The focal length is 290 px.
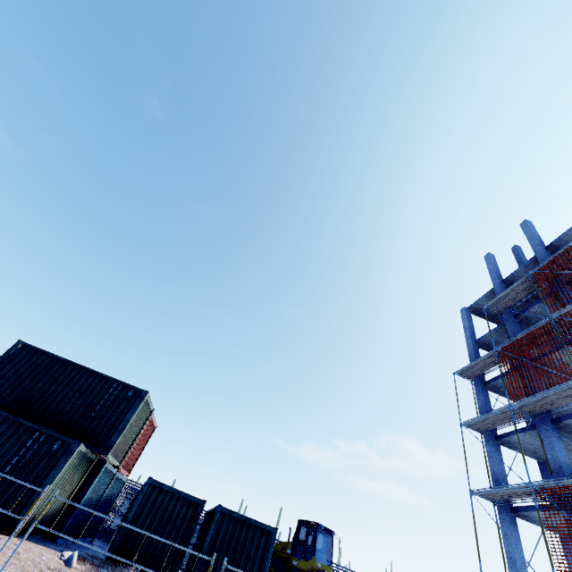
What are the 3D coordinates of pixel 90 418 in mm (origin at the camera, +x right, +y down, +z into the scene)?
(-7660, 5206, 11219)

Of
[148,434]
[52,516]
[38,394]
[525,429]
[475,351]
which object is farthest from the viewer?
[475,351]

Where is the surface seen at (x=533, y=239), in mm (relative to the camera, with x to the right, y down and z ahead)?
(19671, -3664, 22766)

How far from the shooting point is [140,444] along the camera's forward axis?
14.8 metres

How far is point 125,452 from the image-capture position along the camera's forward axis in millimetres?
12594

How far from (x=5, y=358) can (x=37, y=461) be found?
5.35 meters

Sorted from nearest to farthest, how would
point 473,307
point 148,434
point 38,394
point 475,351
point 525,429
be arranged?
point 38,394 → point 148,434 → point 525,429 → point 475,351 → point 473,307

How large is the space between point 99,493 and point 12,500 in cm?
463

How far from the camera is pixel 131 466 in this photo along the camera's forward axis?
1474cm

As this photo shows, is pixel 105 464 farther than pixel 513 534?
No

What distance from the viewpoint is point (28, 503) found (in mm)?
8398

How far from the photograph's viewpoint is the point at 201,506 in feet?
36.6

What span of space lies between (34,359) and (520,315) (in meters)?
29.7

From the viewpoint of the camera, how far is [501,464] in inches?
722

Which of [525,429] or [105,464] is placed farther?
[525,429]

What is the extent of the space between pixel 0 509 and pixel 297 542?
1317 centimetres

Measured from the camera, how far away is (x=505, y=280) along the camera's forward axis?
24312 millimetres

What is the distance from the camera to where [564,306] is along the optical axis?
16.0 m

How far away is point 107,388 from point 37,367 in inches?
117

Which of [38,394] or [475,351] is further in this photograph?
[475,351]

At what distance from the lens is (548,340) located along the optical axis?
16.2m

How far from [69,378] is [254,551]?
32.5 feet

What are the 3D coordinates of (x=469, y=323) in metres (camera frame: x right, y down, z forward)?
(16.89, 3.41, 26.30)
